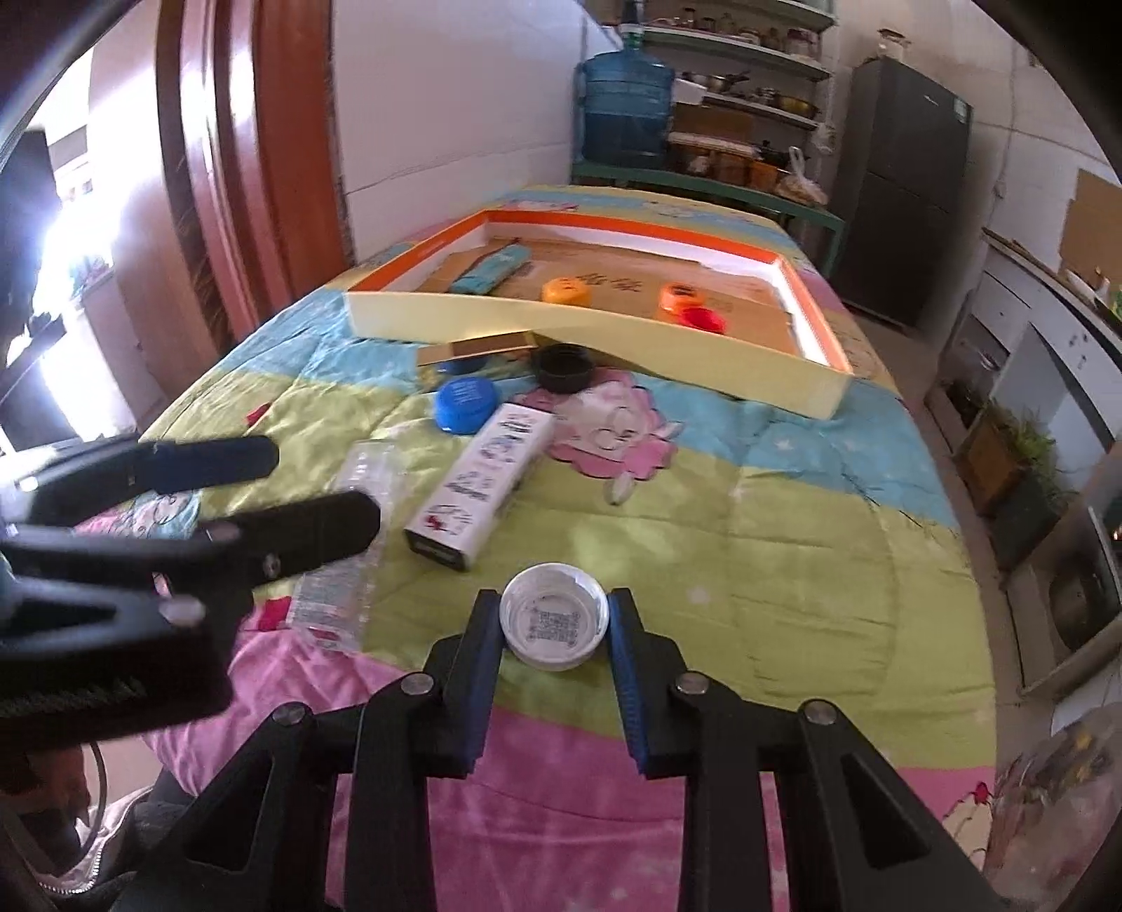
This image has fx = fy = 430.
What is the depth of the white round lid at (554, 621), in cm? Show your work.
True size ≈ 3.0 cm
Edge pixels: (554, 562), (554, 671)
Size in pixels = 671 − 562 = 109 px
Distance from the camera = focal length × true size ÷ size in pixels = 430 × 3.0 ÷ 109 = 11.8 cm
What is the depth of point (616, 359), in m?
0.22
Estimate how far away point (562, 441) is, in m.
0.18
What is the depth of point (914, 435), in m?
0.20
